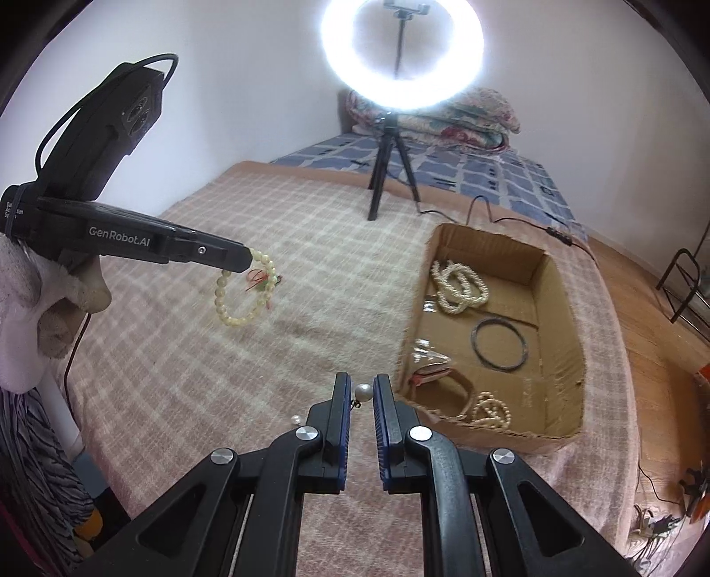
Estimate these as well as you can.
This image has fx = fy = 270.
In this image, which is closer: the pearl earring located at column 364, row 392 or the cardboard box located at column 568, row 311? the pearl earring
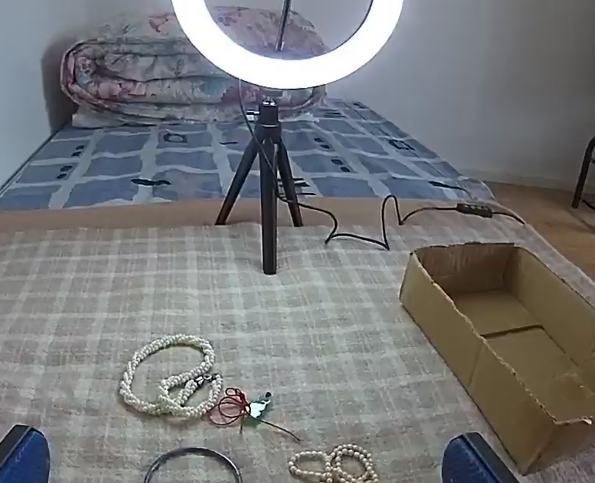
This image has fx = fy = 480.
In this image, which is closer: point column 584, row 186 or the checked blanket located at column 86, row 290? the checked blanket located at column 86, row 290
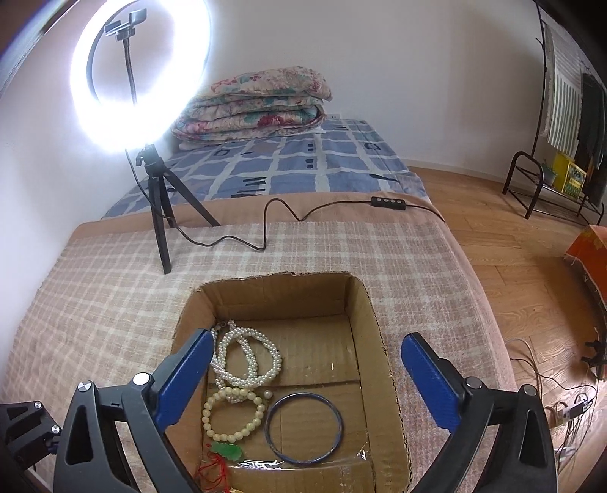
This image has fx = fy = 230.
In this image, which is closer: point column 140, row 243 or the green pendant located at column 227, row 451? the green pendant located at column 227, row 451
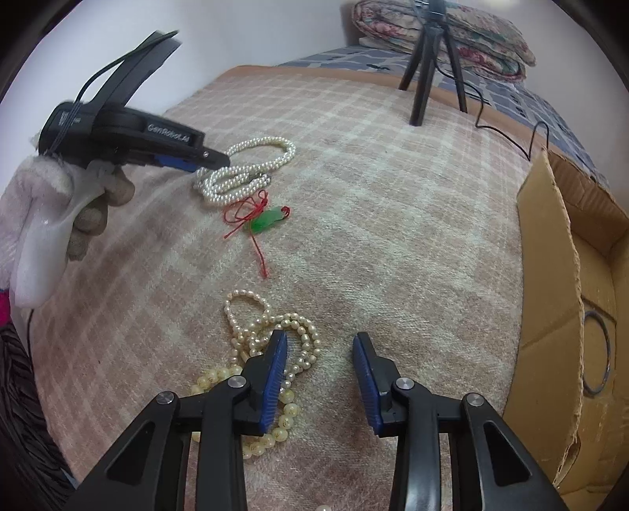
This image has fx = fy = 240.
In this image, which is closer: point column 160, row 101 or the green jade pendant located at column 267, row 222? the green jade pendant located at column 267, row 222
